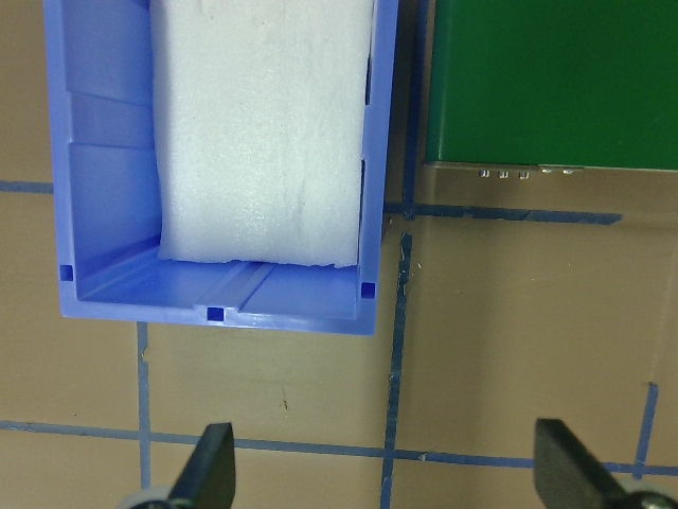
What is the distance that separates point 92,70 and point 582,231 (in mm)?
398

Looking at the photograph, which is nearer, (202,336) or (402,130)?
(402,130)

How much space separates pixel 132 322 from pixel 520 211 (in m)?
0.367

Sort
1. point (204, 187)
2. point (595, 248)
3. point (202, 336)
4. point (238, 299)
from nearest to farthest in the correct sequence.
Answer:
point (238, 299), point (204, 187), point (595, 248), point (202, 336)

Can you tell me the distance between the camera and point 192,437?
0.481 m

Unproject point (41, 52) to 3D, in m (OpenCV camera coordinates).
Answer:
(-0.256, -0.174, 0.417)

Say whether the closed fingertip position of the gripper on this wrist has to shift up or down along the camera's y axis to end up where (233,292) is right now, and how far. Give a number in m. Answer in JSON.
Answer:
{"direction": "up", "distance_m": 0.032}

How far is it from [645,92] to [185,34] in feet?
1.107

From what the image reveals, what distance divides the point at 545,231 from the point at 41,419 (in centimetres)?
51.1

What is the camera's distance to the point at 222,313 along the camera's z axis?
30.8cm

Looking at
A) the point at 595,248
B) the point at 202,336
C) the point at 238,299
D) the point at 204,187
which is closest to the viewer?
the point at 238,299

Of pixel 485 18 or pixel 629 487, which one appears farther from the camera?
pixel 629 487

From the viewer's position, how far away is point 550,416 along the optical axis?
18.19 inches

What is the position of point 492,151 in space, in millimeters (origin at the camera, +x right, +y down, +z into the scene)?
(106, -74, 347)

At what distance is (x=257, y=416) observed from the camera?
1.554 ft

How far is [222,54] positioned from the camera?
0.381 meters

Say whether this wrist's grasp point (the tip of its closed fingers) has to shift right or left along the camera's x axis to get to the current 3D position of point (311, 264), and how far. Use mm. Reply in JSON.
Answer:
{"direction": "left", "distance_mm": 37}

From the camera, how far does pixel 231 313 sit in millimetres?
307

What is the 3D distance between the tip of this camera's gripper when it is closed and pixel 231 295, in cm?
20.1

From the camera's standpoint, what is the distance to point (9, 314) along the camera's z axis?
1.523 ft

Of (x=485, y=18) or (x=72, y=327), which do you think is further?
(x=72, y=327)

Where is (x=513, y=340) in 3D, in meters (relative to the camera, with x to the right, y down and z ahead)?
(0.157, 0.077, 0.449)

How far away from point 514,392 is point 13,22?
0.549 m

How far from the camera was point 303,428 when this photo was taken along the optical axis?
0.474 m

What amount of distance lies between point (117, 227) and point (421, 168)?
24.6 cm

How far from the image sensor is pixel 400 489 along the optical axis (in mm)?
483

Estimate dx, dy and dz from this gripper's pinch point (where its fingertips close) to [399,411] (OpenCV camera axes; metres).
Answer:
(0.043, 0.090, 0.307)
